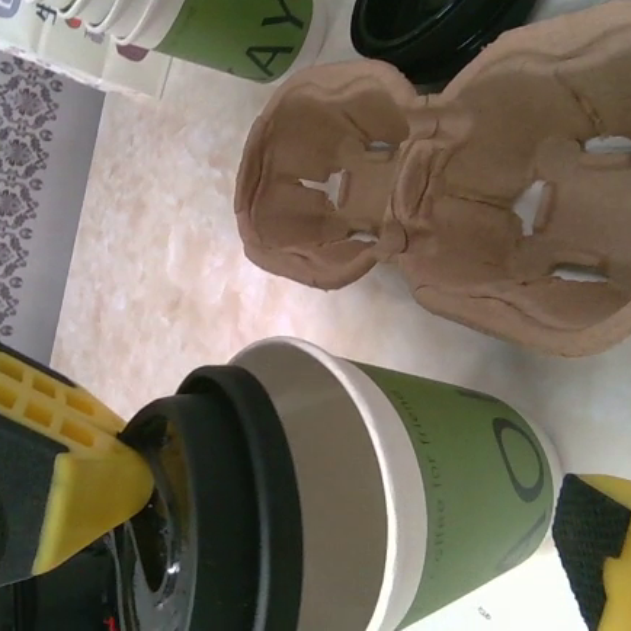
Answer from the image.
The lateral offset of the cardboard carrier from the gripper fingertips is 0.074 m to the right.
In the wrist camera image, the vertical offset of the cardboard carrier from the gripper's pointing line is 0.012 m up.
